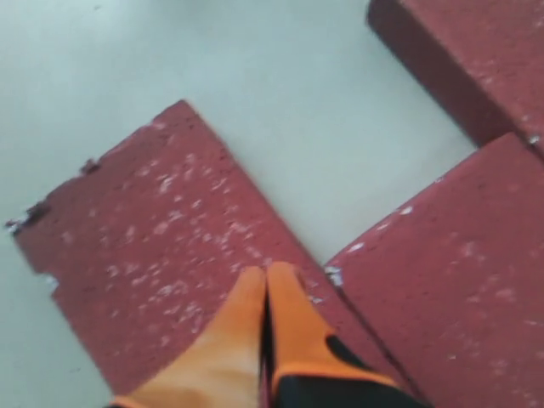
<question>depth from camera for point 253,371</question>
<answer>Point 253,371 sits about 6.8cm away.</answer>
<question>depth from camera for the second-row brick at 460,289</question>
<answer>The second-row brick at 460,289 sits about 19.5cm away.</answer>
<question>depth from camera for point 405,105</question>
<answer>Point 405,105 sits about 25.7cm away.</answer>
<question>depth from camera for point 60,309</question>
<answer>Point 60,309 sits about 21.0cm away.</answer>
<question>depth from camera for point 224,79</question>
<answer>Point 224,79 sits about 27.0cm away.</answer>
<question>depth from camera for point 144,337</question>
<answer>Point 144,337 sits about 20.4cm away.</answer>
